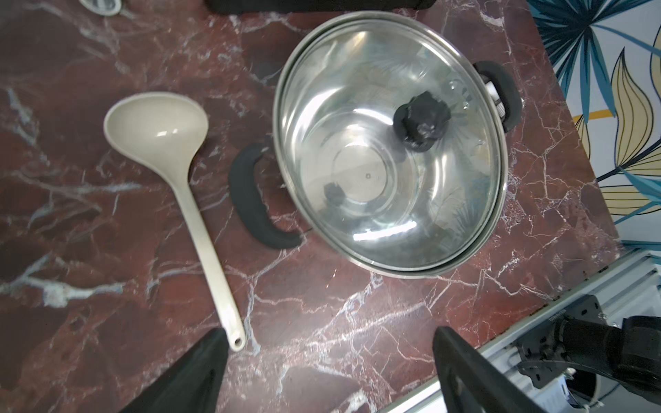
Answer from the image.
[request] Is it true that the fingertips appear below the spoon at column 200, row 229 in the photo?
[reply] Yes.
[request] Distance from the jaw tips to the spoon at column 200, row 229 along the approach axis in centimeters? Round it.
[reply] About 16 cm.
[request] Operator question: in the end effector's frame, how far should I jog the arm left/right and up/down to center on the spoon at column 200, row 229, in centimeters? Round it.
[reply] 15 cm to the left / 5 cm down.
